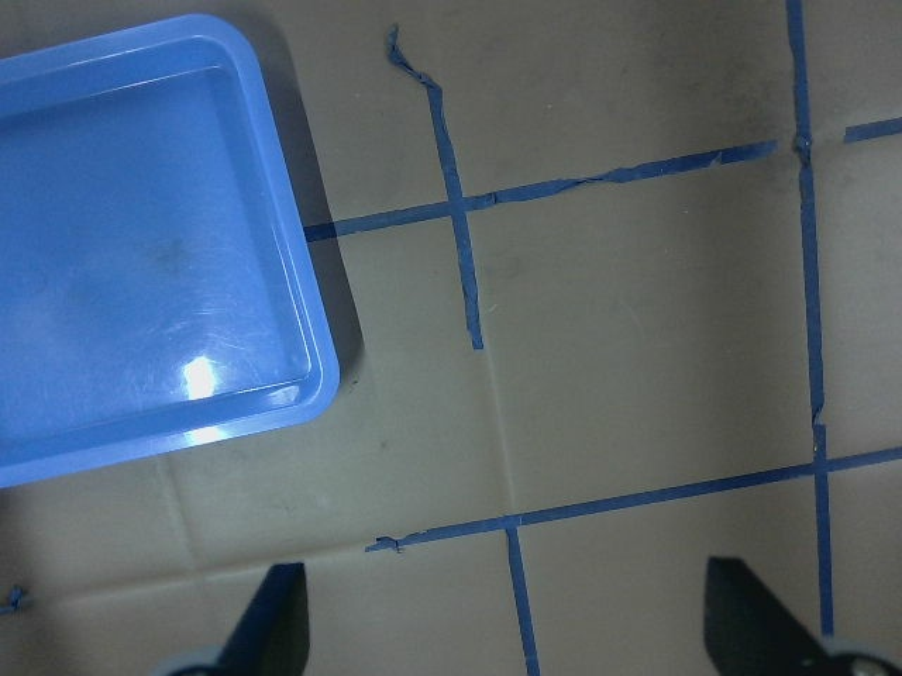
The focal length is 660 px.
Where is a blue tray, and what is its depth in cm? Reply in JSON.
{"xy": [164, 320], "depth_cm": 45.9}
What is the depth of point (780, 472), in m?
0.492
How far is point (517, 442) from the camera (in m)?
0.484
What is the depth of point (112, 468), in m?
0.486
